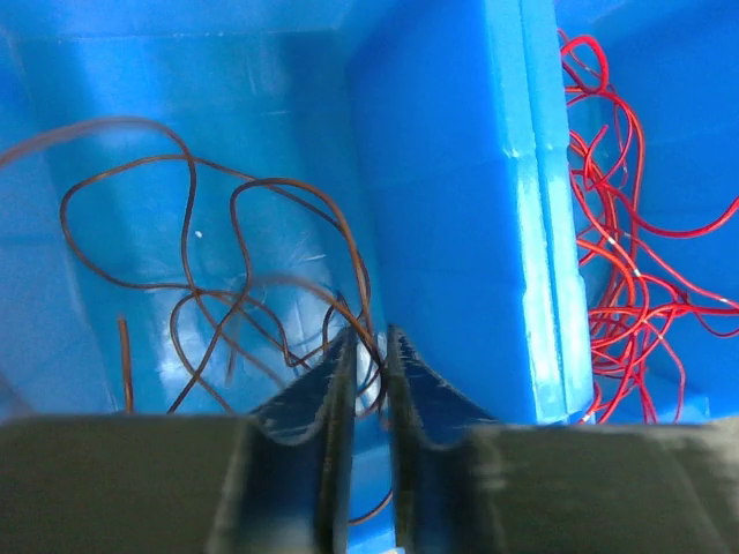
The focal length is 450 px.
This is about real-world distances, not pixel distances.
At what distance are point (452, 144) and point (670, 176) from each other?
161 millimetres

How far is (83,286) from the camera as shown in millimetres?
178

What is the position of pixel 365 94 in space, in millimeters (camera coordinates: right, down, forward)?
(-5, -75, 185)

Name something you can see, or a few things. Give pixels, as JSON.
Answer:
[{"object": "dark cables", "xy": [219, 266]}]

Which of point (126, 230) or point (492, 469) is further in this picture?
point (126, 230)

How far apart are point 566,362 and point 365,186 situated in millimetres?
120

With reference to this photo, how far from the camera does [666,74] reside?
0.221m

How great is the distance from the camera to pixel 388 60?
0.524 feet

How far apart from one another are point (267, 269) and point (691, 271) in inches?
8.39

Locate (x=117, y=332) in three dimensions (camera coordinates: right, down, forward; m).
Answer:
(-0.106, 0.022, 0.184)

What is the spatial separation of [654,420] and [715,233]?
0.097 metres

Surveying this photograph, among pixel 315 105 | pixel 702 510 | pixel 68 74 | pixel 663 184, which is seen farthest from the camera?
pixel 663 184

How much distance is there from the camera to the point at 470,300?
14.4cm

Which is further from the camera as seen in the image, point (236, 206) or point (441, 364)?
point (236, 206)

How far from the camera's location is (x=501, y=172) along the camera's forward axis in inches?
4.62

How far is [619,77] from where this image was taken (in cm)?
24.4

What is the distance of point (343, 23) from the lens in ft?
0.608

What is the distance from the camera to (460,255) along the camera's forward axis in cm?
14.5
